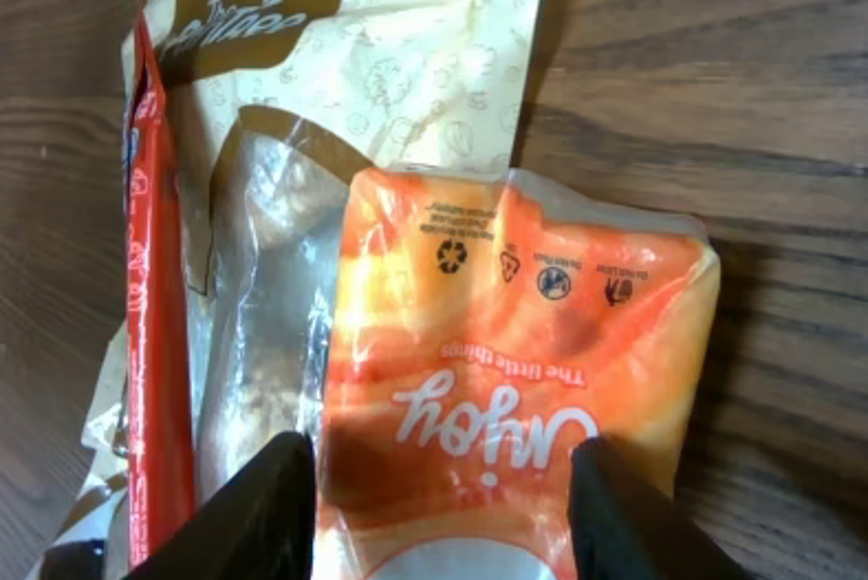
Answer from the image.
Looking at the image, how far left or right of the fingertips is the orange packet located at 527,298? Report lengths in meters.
right 0.010 meters
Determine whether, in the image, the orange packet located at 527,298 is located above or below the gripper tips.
above
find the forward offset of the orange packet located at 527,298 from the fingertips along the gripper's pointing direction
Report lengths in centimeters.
around 0.8 centimeters
